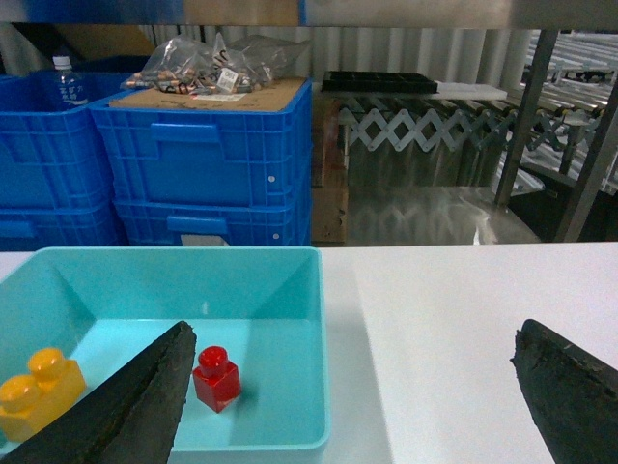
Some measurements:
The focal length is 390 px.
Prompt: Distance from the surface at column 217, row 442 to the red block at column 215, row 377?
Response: about 5.4 cm

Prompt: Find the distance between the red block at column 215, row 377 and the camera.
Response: about 35.2 cm

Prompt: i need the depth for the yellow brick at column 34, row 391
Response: about 32.1 cm

